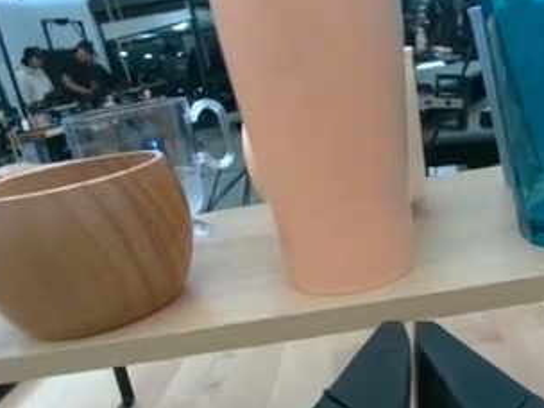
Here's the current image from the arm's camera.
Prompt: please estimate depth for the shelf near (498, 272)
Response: 231 mm.

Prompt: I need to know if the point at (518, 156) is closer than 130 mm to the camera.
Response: No.

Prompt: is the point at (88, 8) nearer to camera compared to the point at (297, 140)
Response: No.

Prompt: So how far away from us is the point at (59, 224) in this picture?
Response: 238 mm.

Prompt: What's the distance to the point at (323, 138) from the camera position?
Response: 224 mm.

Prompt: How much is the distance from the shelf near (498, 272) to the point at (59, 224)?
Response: 177 mm.

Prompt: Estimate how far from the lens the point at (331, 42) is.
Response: 212 mm.

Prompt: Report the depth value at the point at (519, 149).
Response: 242 mm.

